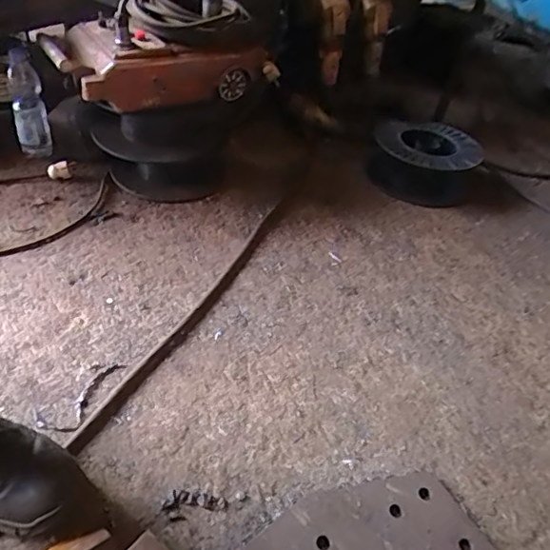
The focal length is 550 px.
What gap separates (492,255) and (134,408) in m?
0.75

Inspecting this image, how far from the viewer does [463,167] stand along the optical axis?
123.5cm

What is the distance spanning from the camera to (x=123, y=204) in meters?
1.18

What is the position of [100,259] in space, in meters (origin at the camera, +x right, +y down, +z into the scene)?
(-0.328, -0.029, 1.034)

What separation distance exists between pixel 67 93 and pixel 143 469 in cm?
86.6

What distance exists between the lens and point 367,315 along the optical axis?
3.226 feet

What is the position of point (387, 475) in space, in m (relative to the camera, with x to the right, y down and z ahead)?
(0.151, 0.268, 0.738)

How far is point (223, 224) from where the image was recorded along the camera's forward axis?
1.17 meters

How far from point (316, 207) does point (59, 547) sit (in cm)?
88.6

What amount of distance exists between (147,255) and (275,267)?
9.77 inches

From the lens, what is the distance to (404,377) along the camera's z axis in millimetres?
869

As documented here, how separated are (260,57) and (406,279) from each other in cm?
55.4

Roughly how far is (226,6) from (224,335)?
2.320 ft

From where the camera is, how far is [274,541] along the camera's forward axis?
2.169 ft

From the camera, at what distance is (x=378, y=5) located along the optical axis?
1495 mm

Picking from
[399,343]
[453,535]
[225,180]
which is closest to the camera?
[453,535]

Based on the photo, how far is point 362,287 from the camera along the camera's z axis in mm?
1041

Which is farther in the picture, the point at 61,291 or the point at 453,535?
the point at 61,291

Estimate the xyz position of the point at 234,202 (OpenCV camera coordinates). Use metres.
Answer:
(-0.091, -0.163, 1.233)

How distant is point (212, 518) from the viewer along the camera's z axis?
2.242 feet

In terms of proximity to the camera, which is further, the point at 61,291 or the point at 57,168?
the point at 57,168

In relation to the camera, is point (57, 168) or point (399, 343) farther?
point (57, 168)

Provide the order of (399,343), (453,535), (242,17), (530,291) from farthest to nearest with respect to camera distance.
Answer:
(242,17) → (530,291) → (399,343) → (453,535)
